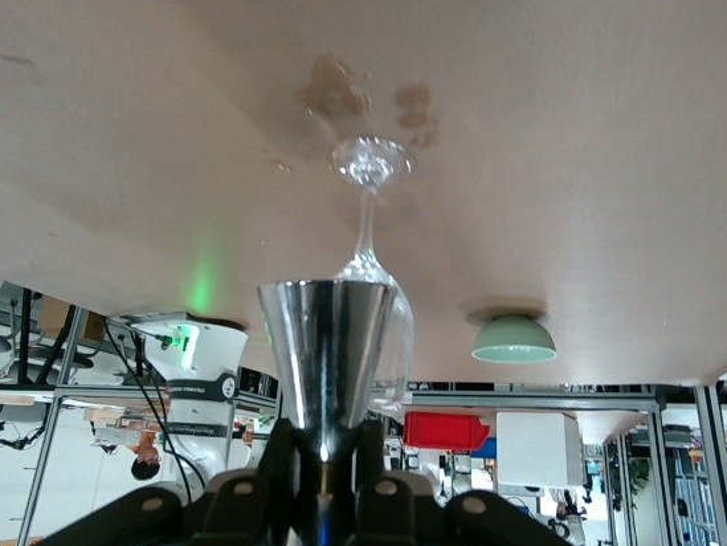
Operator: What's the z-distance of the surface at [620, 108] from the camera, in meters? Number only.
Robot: 0.345
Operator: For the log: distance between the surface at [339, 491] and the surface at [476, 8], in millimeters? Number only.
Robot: 255
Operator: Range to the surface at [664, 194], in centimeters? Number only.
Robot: 44.8
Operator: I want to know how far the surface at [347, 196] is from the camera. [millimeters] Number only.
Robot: 485
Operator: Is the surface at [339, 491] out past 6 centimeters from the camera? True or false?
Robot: True.
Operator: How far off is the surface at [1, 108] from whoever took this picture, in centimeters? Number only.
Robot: 38.2
